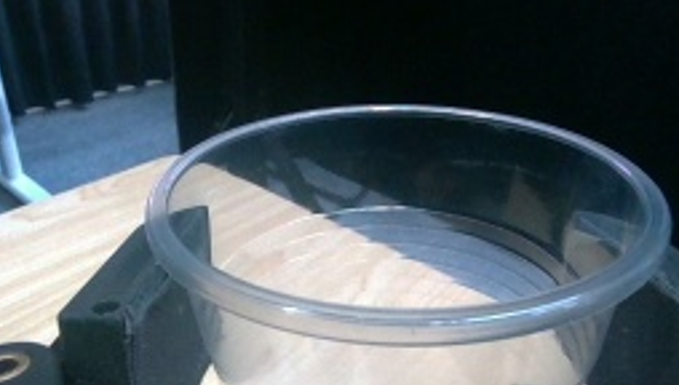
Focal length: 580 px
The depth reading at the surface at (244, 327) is 6.8 centimeters.
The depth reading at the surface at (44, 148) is 185.8 centimeters.
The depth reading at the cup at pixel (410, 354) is 6.2 centimeters.
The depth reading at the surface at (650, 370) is 8.0 centimeters.
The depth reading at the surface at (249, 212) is 11.6 centimeters.
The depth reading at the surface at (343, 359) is 6.4 centimeters.
